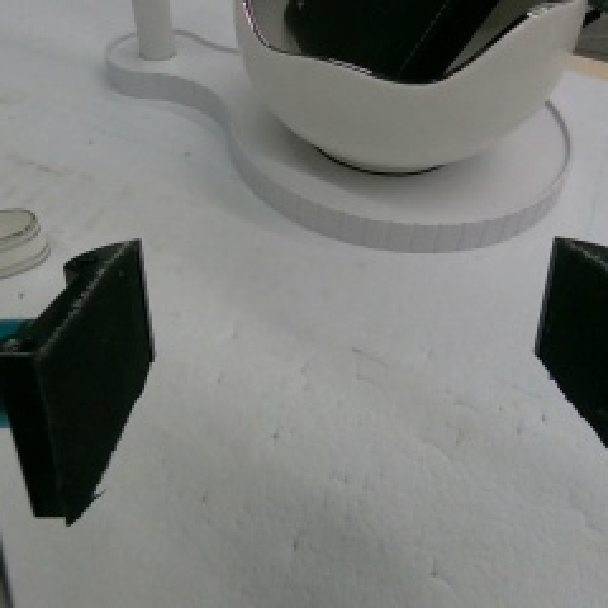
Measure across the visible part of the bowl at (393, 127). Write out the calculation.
Actual size ≈ 11.2 cm
Opposite edges: (254, 86), (553, 86)
Size in pixels = 553 − 254 = 299 px
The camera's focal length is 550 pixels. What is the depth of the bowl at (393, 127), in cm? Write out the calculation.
Distance from the camera = focal length × actual size ÷ size in pixels = 550 × 11.2 ÷ 299 = 20.6 cm
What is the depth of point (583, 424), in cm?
17.5
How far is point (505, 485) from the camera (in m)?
0.161
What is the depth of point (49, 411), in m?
0.072
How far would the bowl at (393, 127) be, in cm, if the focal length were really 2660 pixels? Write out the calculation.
Distance from the camera = focal length × actual size ÷ size in pixels = 2660 × 11.2 ÷ 299 = 99.6 cm
